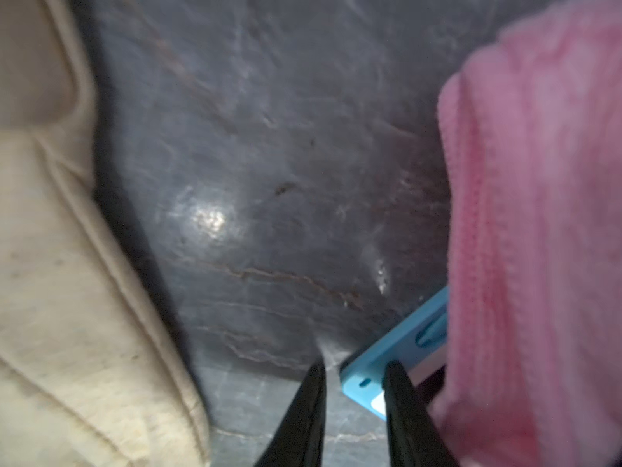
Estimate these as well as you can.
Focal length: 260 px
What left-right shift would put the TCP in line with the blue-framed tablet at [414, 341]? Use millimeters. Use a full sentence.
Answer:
The left-right offset of the blue-framed tablet at [414, 341] with respect to the end effector is 23 millimeters to the right.
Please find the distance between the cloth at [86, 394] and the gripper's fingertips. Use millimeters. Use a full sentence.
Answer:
From the fingertips, the distance to the cloth at [86, 394] comes to 79 millimeters.
